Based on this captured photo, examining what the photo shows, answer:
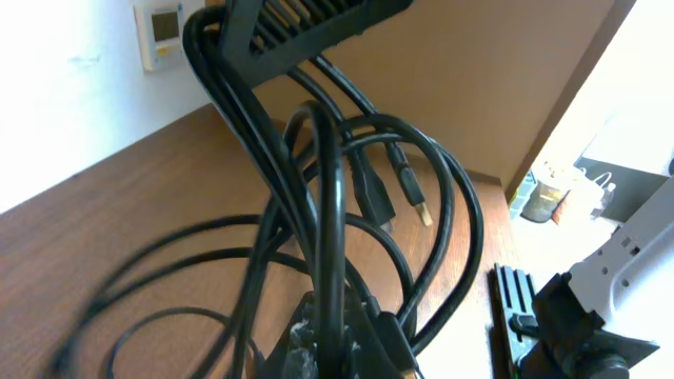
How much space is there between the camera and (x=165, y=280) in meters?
0.458

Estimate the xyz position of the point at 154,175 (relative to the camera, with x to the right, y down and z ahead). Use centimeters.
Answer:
(-35.0, -2.9, 65.0)

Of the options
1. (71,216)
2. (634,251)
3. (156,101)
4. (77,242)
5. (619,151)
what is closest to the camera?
(634,251)

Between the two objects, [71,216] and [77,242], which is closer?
[77,242]

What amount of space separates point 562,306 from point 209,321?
1.276ft

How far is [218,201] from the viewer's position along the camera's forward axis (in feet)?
2.007

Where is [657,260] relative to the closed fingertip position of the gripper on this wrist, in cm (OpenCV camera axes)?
(24.5, 2.0, 16.3)

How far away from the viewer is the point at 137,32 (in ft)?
2.150

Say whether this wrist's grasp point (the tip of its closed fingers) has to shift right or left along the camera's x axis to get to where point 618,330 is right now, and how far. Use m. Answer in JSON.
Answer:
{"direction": "right", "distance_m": 0.242}

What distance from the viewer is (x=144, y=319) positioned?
40.8cm

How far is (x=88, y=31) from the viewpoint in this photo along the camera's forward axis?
56.4cm

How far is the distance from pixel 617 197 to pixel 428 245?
2186mm

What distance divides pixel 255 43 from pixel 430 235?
1.802 feet

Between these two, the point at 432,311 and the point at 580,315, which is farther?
the point at 432,311

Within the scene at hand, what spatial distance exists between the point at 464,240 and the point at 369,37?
49.4cm

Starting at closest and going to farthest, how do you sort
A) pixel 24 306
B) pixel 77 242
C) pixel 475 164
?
1. pixel 24 306
2. pixel 77 242
3. pixel 475 164

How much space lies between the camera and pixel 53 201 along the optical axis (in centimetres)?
55.0

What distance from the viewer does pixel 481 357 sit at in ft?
1.421

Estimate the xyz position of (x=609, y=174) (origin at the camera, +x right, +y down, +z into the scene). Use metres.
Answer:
(1.641, -0.097, 2.045)

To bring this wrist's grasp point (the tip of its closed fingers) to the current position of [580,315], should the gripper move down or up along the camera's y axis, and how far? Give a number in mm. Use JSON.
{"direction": "down", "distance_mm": 80}

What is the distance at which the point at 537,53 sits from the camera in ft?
2.334

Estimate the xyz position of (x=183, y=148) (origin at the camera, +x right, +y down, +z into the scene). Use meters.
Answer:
(-0.335, -0.090, 0.741)

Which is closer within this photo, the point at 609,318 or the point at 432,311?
the point at 609,318

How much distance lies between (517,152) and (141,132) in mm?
866

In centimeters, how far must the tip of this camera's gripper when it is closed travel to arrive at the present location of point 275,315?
37.5

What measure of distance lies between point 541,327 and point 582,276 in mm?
75

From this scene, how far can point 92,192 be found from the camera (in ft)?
1.913
